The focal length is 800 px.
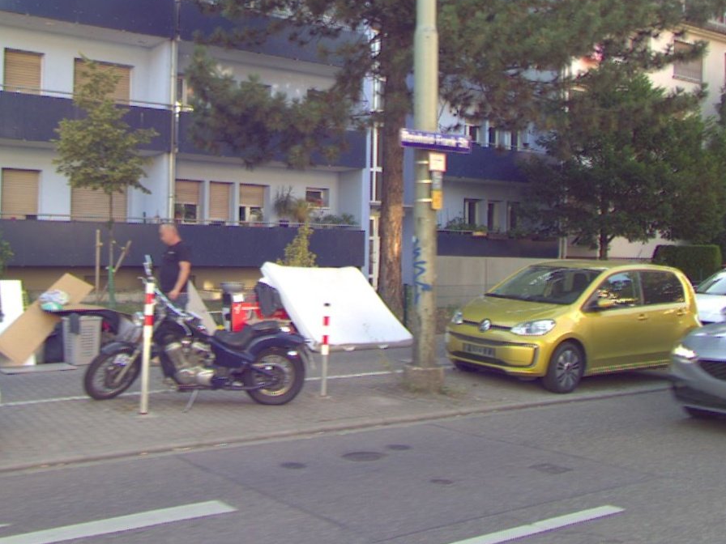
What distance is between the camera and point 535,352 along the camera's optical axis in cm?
973

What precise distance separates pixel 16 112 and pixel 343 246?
9983 mm

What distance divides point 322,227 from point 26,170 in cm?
830

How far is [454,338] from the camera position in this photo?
1020 centimetres

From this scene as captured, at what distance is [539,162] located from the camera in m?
25.9

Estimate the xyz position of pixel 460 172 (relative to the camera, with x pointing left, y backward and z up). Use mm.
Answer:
(-3108, -27458, 3192)

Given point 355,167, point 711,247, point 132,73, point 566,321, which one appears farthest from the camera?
point 711,247

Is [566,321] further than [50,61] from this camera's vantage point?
No

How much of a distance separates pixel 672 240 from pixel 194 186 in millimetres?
16903

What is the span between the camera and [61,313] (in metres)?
9.75

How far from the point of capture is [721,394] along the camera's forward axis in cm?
926

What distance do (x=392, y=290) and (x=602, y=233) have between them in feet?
35.8

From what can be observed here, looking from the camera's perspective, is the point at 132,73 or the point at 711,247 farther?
the point at 711,247

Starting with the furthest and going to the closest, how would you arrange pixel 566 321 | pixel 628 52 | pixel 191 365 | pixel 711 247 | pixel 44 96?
pixel 711 247 > pixel 44 96 > pixel 628 52 > pixel 566 321 > pixel 191 365

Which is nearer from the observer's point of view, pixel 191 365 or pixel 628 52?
pixel 191 365

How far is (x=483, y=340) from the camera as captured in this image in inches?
391

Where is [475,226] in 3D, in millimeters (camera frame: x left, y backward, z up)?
(-3435, -26526, 1425)

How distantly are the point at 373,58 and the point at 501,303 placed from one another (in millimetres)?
6159

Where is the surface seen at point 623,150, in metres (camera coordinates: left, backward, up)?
(-6.99, -23.56, 3.27)

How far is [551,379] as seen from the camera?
9.90 meters

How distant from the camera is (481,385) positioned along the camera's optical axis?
9535 mm

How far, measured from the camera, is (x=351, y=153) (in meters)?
23.2

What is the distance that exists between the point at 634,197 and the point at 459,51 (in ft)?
51.2
